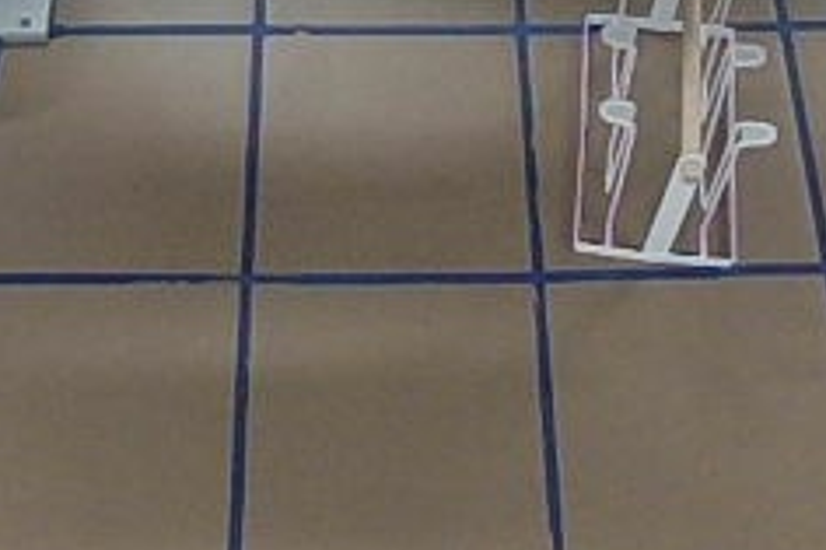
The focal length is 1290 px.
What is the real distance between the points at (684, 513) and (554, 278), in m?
0.204
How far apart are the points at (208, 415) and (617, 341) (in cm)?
32.9
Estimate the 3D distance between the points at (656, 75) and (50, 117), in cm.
53.7
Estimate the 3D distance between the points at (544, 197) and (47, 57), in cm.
46.3
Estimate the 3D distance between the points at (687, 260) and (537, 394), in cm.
17.1
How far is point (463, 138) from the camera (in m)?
1.124
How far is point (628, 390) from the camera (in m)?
1.011
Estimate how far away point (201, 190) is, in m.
1.101
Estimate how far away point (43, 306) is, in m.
1.053
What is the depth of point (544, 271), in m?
1.060
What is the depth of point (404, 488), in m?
0.978
